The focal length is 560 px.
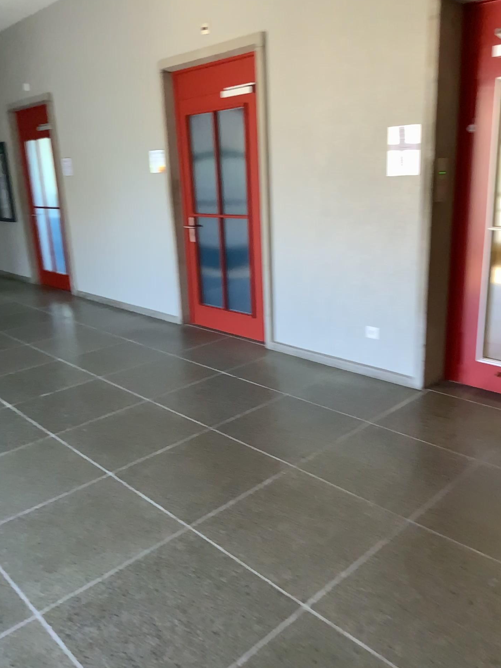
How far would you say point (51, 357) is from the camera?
485 centimetres

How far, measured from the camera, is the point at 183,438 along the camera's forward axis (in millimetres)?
3296

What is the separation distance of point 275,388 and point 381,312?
922 mm

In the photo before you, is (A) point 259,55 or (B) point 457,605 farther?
(A) point 259,55

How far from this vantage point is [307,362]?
14.6 feet

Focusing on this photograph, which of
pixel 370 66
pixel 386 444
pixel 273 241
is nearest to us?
pixel 386 444

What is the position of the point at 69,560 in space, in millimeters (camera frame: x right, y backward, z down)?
(-734, -2297, 919)

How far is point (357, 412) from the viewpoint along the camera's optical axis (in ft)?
11.6

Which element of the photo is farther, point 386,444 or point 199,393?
point 199,393

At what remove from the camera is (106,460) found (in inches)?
122

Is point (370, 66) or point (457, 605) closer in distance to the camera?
point (457, 605)

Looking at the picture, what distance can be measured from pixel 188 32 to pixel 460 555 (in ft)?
14.6

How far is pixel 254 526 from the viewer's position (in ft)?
8.09

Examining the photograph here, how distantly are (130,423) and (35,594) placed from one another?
1.47 metres

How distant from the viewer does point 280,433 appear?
330 cm

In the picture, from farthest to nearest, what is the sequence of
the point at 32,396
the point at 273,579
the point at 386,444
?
the point at 32,396, the point at 386,444, the point at 273,579

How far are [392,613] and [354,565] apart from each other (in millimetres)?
258

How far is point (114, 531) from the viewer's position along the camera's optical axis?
8.11ft

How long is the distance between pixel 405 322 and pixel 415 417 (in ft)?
2.32

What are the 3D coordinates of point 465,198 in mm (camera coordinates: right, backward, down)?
(1376, -3579, -865)

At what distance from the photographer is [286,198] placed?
4380mm

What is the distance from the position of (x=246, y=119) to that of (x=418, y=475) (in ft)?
10.3

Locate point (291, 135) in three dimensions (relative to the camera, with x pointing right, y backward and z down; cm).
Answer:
(31, -420, -149)
